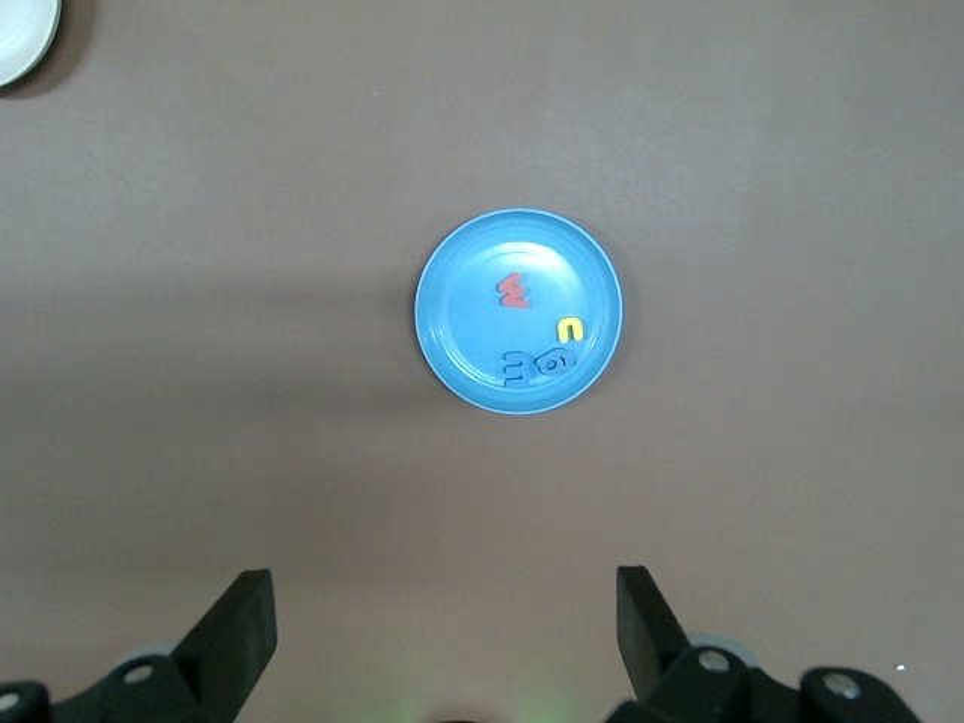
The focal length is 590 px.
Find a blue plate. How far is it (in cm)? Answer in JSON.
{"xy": [517, 300], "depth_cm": 57.1}
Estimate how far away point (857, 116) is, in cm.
52.8
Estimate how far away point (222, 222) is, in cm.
57.1
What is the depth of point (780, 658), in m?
0.662
